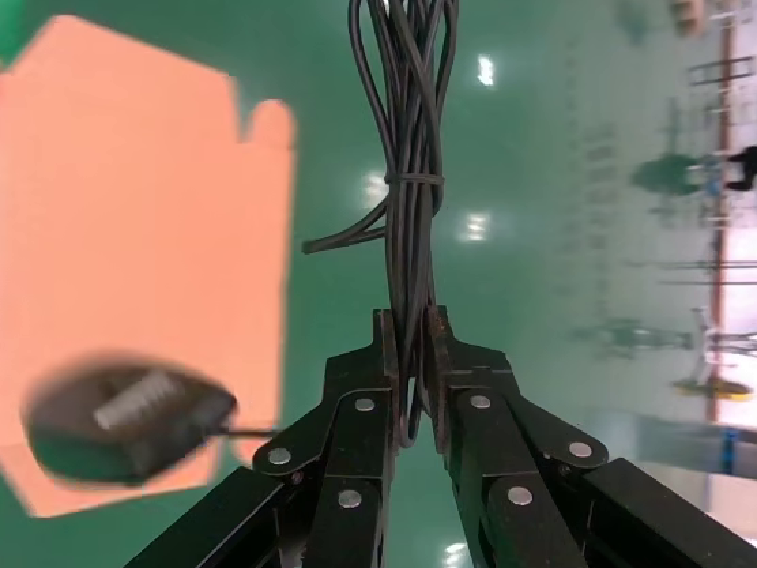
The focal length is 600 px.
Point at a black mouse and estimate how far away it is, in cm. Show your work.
Location: (123, 412)
Endpoints: (23, 420), (229, 420)
Size in pixels = 229 - 23 = 206 px
True size ~ 15.9 cm
Distance from the camera = focal length * true size / size in pixels = 600 * 15.9 / 206 = 46.3 cm
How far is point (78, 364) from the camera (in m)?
0.40
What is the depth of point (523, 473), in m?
0.09
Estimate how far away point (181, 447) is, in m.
0.47
